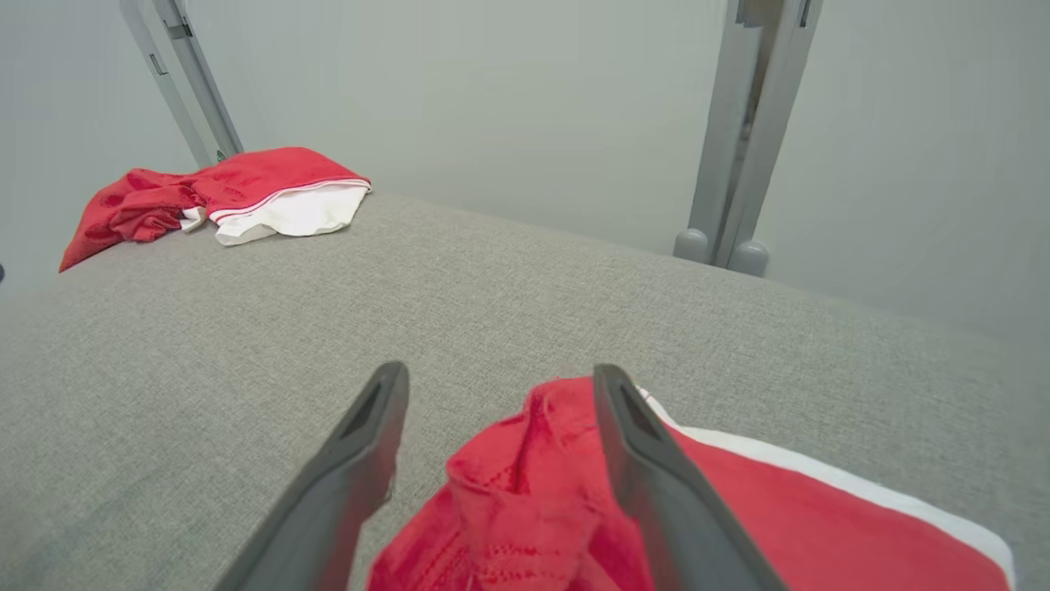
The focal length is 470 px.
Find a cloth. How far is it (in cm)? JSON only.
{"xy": [274, 191], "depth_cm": 48.6}
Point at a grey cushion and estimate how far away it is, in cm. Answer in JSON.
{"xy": [105, 422], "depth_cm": 27.1}
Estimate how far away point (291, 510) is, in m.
0.069
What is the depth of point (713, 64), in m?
0.479
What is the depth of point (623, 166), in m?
0.601
